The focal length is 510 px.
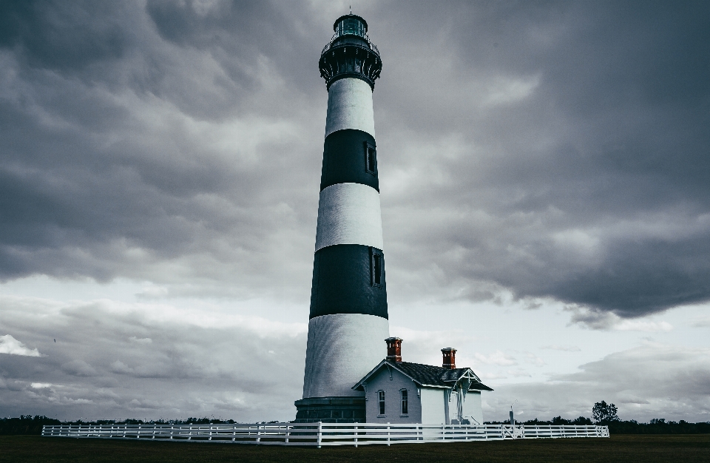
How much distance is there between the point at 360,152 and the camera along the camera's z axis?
3075 centimetres

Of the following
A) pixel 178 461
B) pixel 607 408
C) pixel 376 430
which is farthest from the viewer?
pixel 607 408

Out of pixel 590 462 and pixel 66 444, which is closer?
pixel 590 462

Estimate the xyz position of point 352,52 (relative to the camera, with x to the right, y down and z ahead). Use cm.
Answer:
(-17, -1165, 3309)

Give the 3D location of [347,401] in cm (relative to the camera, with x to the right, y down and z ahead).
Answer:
(-41, 897, 2692)

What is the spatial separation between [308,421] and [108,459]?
1342cm

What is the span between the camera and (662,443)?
85.9 ft

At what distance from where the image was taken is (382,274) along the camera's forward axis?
29.4 meters

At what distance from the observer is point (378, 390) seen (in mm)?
27156

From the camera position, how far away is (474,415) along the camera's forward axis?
30.0 meters

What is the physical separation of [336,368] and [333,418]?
2.57 metres

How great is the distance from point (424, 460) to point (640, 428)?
49.0 m

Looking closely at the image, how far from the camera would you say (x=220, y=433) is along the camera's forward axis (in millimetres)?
26188

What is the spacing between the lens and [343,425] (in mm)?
23906

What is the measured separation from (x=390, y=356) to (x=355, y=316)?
10.1ft

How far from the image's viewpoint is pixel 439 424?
2527 cm

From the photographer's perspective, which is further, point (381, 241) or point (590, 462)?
point (381, 241)

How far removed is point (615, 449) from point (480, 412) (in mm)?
10317

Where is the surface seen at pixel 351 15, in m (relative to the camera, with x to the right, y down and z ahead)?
(-0.23, -14.94, 35.31)

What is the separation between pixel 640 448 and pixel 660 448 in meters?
0.75

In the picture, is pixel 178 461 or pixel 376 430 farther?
pixel 376 430

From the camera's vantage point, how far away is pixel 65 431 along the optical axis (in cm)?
3412

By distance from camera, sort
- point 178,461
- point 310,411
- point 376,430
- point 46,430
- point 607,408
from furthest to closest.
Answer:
point 607,408, point 46,430, point 310,411, point 376,430, point 178,461
